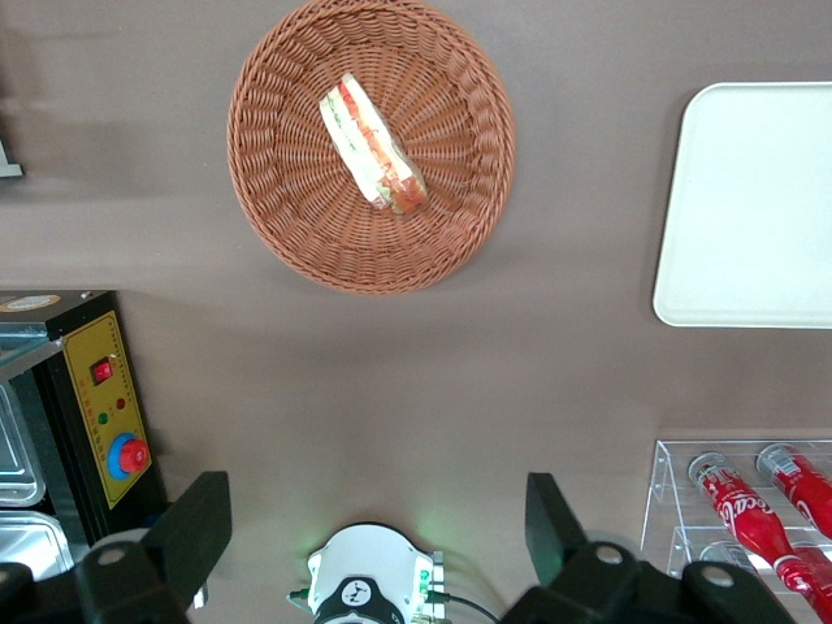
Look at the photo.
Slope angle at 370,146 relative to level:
39 deg
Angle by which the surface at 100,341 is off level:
88 deg
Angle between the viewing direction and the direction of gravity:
20 deg
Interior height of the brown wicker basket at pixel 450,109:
4.7 centimeters
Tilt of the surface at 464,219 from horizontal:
55 deg
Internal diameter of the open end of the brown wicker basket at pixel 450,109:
27.4 centimeters
